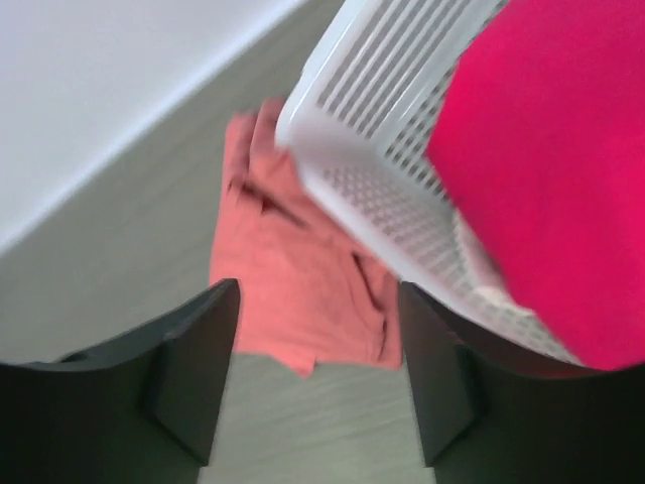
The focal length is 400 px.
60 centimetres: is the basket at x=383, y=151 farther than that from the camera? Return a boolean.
False
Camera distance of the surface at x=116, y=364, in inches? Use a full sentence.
The surface at x=116, y=364 sits 2.6 inches from the camera.
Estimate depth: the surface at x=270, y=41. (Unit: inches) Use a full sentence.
From the viewpoint of this photo, the surface at x=270, y=41 is 16.2 inches away.
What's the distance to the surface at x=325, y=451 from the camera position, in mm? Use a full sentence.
The camera is separated from the surface at x=325, y=451 by 394 millimetres.
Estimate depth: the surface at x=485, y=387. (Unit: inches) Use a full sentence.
The surface at x=485, y=387 appears at a camera distance of 2.7 inches.
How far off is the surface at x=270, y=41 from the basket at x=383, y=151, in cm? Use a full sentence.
The basket at x=383, y=151 and the surface at x=270, y=41 sit about 18.3 centimetres from each other.
